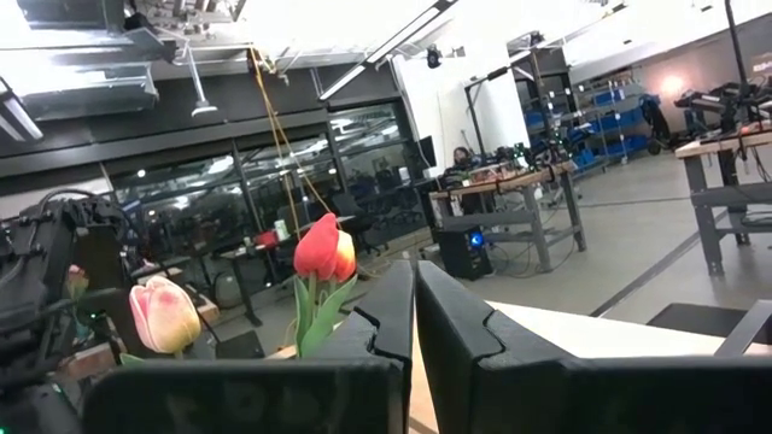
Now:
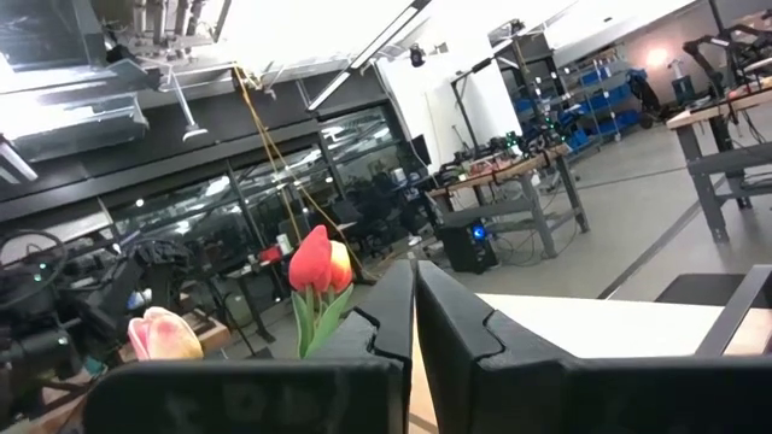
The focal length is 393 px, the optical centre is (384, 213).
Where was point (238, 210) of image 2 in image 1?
[238, 191]
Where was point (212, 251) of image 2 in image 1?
[208, 229]
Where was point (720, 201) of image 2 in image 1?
[720, 235]
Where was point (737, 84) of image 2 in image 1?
[750, 120]
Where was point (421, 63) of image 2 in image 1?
[437, 64]
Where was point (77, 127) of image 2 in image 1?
[87, 90]
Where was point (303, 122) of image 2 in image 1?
[313, 111]
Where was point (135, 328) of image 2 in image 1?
[137, 295]
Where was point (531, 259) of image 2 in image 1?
[526, 272]
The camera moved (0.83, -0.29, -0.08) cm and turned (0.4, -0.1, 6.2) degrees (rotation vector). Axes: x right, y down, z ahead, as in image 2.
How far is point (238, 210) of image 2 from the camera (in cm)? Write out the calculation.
In image 1: (238, 191)
Lens distortion: small
Without the rotation = (238, 191) rotated by (-0.4, 0.1, -6.2) degrees = (237, 210)
Parallax in x = 237 - 238 = -1 px, too small to triangulate
Depth by eye: about 453.8 cm
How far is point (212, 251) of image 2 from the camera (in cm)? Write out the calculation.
In image 1: (208, 229)
Lens distortion: small
Without the rotation = (208, 229) rotated by (-0.4, 0.1, -6.2) degrees = (212, 251)
Parallax in x = 212 - 212 = 0 px, too small to triangulate
Depth by eye: about 439.9 cm
